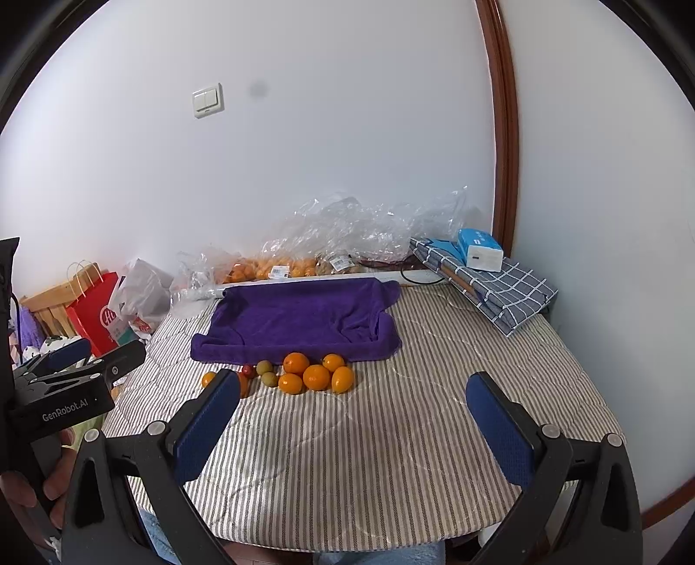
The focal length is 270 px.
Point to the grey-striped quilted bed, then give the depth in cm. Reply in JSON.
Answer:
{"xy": [348, 456], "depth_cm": 28.8}

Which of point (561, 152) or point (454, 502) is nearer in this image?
point (454, 502)

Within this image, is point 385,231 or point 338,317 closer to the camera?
point 338,317

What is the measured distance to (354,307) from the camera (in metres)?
0.531

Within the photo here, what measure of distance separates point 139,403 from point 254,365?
0.825 feet

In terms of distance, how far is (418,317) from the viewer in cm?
50.9

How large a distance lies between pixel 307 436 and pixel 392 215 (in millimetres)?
528

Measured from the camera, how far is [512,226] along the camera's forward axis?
0.668 m

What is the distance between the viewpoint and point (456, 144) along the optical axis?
601 mm

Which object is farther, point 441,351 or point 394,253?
point 394,253

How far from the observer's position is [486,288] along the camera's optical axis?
0.455m

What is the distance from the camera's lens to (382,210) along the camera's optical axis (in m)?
0.636

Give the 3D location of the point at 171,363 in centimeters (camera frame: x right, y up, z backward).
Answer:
(-36.4, -13.8, -43.7)

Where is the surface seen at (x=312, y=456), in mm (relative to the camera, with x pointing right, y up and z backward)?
(-51, -202, -289)

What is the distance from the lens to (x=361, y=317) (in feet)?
1.647

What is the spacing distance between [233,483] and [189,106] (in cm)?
84.6

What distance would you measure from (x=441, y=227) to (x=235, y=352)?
0.578 meters

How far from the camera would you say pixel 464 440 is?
0.284 meters
